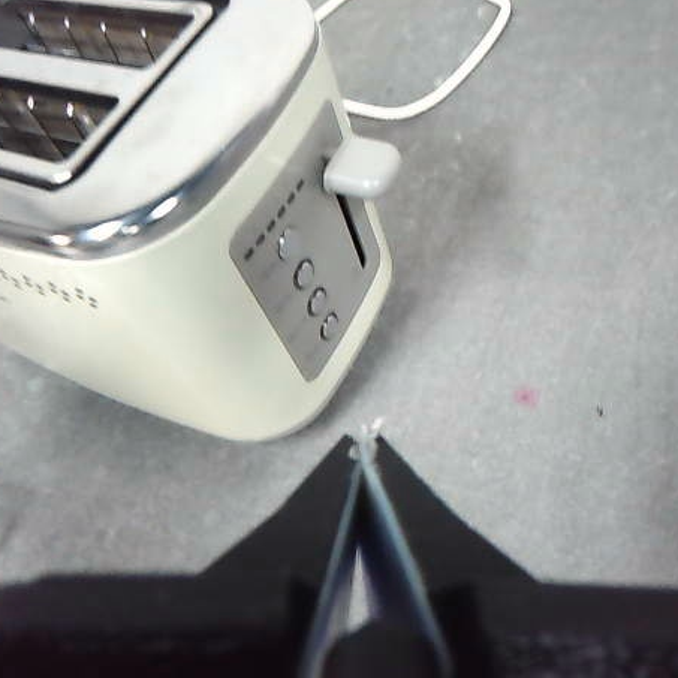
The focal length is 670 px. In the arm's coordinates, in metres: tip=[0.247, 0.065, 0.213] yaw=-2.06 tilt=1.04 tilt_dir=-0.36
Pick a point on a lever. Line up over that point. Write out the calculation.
Lever: pixel (359, 166)
Going straight down, the gripper lands at: (467, 660)
Gap right in the image ≈ -0.018 m
Gap up in the image ≈ 0.158 m
Image right, in the arm's axes = (cos(yaw), sin(yaw)) = (cos(-2.06), sin(-2.06)) = (-0.470, -0.883)
Image up, in the arm's axes = (-sin(yaw), cos(yaw)) = (0.883, -0.470)
Move = gap right * image right + gap up * image up = -0.018 * (-0.470, -0.883) + 0.158 * (0.883, -0.470) = (0.148, -0.058) m
Target = tip + move = (0.247, 0.065) + (0.148, -0.058) = (0.395, 0.007) m
Length of the move = sqrt(0.148^2 + (-0.058)^2) = 0.159 m
Lined up to begin with (within 0.02 m)? 0.159 >= 0.02, so no
